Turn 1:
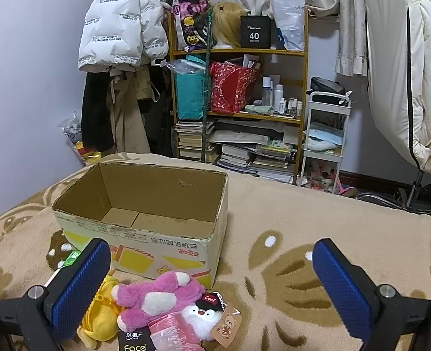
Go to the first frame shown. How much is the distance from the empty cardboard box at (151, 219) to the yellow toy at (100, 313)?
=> approx 0.230 metres
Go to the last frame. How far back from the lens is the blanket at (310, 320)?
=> About 0.255 metres from the camera.
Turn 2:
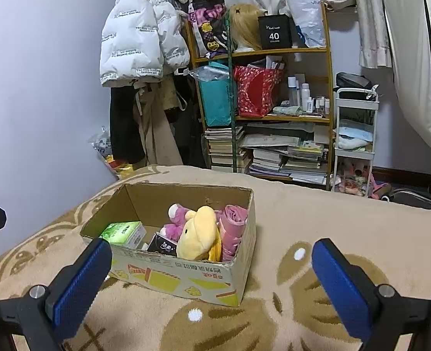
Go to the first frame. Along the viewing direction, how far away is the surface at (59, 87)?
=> 1.107 metres or so.
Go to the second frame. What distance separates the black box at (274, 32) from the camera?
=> Its depth is about 0.919 metres.
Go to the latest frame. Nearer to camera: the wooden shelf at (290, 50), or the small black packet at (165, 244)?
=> The small black packet is the nearer one.
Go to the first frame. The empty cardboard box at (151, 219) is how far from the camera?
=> The camera is 0.434 metres from the empty cardboard box at (151, 219).
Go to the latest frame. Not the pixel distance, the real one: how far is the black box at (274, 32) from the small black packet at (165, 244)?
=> About 1.010 metres apart.
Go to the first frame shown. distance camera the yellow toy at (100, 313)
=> Maybe 0.217 metres.
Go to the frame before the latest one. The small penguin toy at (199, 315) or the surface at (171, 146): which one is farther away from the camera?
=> The surface at (171, 146) lies farther out.
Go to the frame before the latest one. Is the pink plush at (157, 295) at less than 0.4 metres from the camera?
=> Yes.
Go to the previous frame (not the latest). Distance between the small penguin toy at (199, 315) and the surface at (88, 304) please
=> About 0.210 metres.
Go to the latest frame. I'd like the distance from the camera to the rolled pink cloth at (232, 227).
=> About 0.265 metres from the camera.
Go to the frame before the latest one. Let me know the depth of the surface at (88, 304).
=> About 0.075 metres from the camera.
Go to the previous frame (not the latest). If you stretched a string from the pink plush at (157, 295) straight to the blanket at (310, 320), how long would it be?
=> approx 0.200 metres
